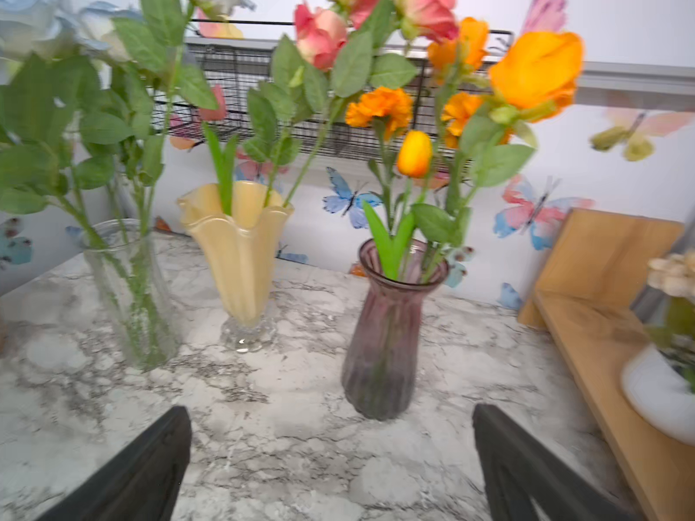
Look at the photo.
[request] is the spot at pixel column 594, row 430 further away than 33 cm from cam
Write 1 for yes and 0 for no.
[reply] 1
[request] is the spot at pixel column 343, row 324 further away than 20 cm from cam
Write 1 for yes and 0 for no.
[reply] 1
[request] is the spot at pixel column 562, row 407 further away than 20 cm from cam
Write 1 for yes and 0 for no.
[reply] 1
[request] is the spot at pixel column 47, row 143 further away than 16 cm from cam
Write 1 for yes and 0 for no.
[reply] 1
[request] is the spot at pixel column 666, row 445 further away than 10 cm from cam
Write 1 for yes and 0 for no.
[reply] 1
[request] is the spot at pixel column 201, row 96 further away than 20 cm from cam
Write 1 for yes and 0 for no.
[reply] 1
